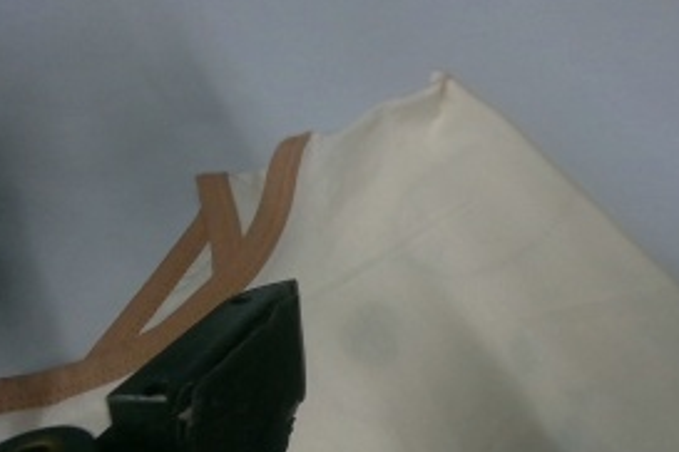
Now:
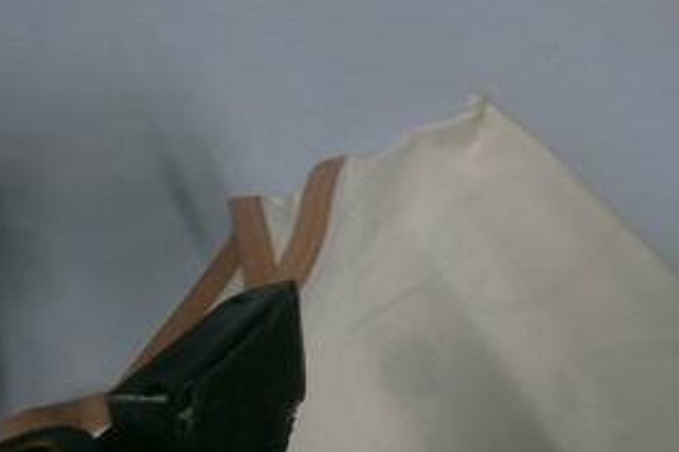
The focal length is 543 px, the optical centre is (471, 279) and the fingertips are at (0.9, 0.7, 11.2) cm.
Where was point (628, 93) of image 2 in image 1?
[590, 70]
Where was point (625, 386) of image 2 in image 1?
[582, 345]
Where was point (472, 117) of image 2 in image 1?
[434, 93]
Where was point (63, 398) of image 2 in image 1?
[34, 368]
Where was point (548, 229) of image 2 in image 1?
[509, 200]
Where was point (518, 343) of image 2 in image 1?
[479, 308]
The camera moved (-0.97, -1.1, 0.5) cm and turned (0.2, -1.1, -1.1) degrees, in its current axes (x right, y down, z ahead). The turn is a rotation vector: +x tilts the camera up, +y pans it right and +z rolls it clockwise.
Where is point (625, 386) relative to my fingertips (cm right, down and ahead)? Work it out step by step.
In image 1: (582, 345)
Lens distortion: small
Corrected for the turn = (582, 345) rotated by (-0.2, 1.1, 1.1) degrees = (592, 349)
Shift in y = 349 - 386 = -37 px
Pixels from centre = 349 - 279 = 70 px
Depth = (focal length * move down - pixels from centre * move ahead) / shift = (543 * (-1.1) - 70 * 0.5) / (-37) = (-597.3 - 35) / (-37) = -632.3 / (-37) = 17.1 cm
Right of the camera = (x - centre x) * depth / focal length = (625 - 471) * 17.1 / 543 = 4.8 cm
Down from the camera = (y - centre y) * depth / focal length = (386 - 279) * 17.1 / 543 = 3.4 cm
From the fingertips = (right, down, depth) - fingertips = (4.8, 3.4, 17.1) - (0.9, 0.7, 11.2) = (3.9, 2.7, 5.9) cm
Between the fingers? no
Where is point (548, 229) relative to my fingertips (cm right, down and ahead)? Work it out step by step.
In image 1: (509, 200)
Lens distortion: small
Corrected for the turn = (509, 200) rotated by (-0.2, 1.1, 1.1) degrees = (521, 203)
Shift in x = 521 - 548 = -27 px
Pixels from centre = 521 - 471 = 50 px
Depth = (focal length * move right - pixels from centre * move ahead) / shift = (543 * (-0.97) - 50 * 0.5) / (-27) = (-526.71 - 25) / (-27) = -551.71 / (-27) = 20.4 cm
Right of the camera = (x - centre x) * depth / focal length = (548 - 471) * 20.4 / 543 = 2.9 cm
Down from the camera = (y - centre y) * depth / focal length = (229 - 279) * 20.4 / 543 = -1.9 cm
From the fingertips = (right, down, depth) - fingertips = (2.9, -1.9, 20.4) - (0.9, 0.7, 11.2) = (2.0, -2.6, 9.2) cm
Between the fingers? no
